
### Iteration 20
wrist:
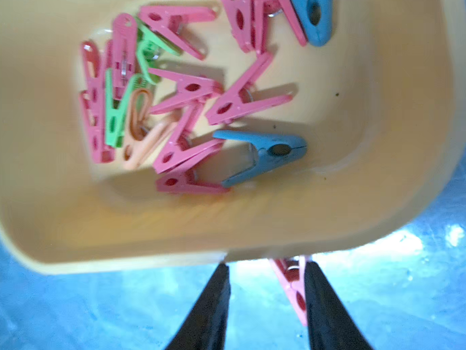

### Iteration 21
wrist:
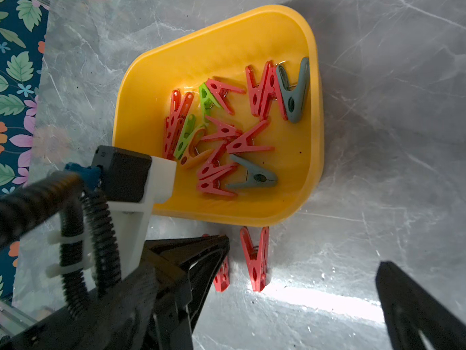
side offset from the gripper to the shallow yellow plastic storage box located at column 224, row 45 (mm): left by 37
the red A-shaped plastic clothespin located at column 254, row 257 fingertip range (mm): 136
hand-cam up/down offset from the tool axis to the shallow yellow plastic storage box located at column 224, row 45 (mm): up by 70
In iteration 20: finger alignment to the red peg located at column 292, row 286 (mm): right by 20; down by 44
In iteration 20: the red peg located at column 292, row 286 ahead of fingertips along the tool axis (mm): 25
